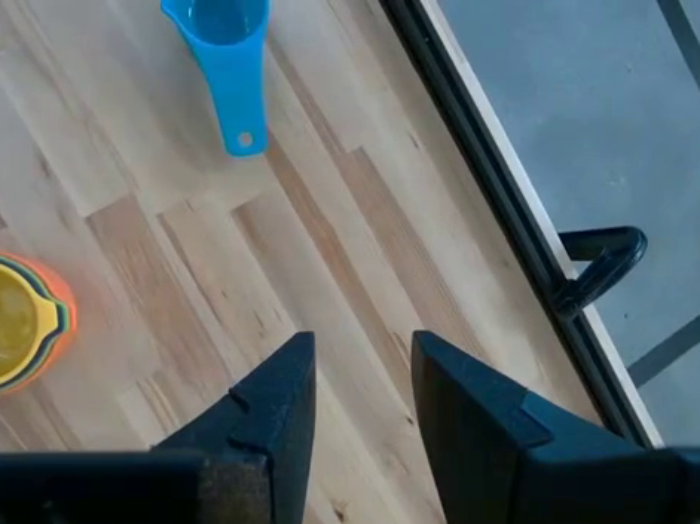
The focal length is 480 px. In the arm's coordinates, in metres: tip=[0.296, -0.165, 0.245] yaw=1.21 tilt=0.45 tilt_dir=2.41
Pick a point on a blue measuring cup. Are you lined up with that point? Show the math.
Blue measuring cup: at (220, 24)
Going straight down, the gripper lands at: (280, 311)
Offset right in the image ≈ -0.047 m
Offset up in the image ≈ 0.206 m
Image right, in the arm's axes = (cos(yaw), sin(yaw)) = (cos(1.21), sin(1.21)) = (0.353, 0.936)
Image up, in the arm's axes = (-sin(yaw), cos(yaw)) = (-0.936, 0.353)
Move = offset right × image right + offset up × image up = -0.047 × (0.353, 0.936) + 0.206 × (-0.936, 0.353) = (-0.209, 0.029) m
New position = tip + move = (0.296, -0.165) + (-0.209, 0.029) = (0.087, -0.136) m
Distance to move = √((-0.209)² + 0.029²) = 0.211 m
Lined up (within 0.02 m)? 0.211 ≥ 0.02, so no
